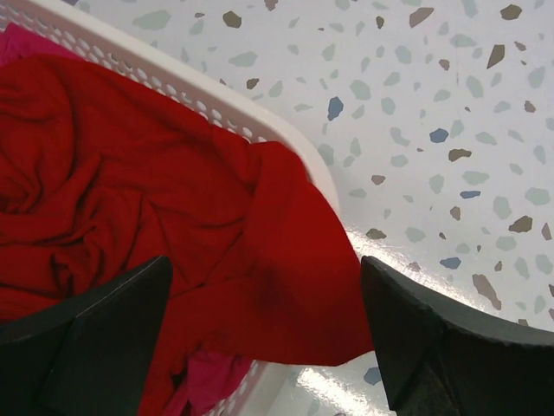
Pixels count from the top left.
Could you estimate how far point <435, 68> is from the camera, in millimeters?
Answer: 287
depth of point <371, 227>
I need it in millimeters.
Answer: 265
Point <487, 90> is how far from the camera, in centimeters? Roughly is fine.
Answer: 28
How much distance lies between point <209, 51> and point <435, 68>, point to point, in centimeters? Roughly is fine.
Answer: 20
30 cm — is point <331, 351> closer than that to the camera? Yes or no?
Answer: yes
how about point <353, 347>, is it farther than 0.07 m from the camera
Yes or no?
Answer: yes
